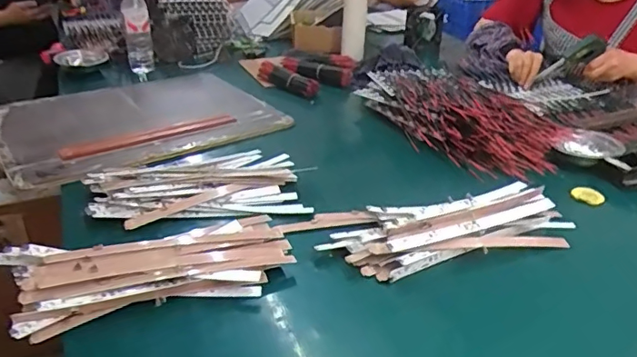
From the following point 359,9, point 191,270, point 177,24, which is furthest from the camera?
point 177,24

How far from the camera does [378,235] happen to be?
731 millimetres

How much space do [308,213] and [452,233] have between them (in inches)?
8.68

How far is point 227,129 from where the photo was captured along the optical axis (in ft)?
3.750

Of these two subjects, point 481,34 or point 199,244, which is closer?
point 199,244

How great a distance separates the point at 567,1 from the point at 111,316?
1.359 meters

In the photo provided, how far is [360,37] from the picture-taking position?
5.184ft

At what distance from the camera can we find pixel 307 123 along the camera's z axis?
4.472 feet

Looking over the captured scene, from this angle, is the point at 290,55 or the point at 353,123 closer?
the point at 353,123

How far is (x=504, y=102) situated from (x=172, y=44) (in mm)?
1087

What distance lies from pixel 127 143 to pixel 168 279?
500 millimetres

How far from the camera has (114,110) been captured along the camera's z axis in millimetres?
1284

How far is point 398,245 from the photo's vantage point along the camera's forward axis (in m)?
0.692

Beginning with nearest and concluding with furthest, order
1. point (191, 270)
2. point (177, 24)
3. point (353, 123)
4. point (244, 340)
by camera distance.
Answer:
point (244, 340) → point (191, 270) → point (353, 123) → point (177, 24)

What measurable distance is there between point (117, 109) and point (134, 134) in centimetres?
24.6

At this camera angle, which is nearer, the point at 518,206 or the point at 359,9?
the point at 518,206

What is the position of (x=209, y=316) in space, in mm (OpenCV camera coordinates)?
(-129, 164, 636)

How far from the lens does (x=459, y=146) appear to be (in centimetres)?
100.0

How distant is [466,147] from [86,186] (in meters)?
0.674

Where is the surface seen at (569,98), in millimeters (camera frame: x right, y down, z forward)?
(615, -196, 1320)

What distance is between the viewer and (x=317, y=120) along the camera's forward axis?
1.354 metres

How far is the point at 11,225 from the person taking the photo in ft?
4.636

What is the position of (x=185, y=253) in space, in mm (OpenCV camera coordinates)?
(-169, 96, 680)
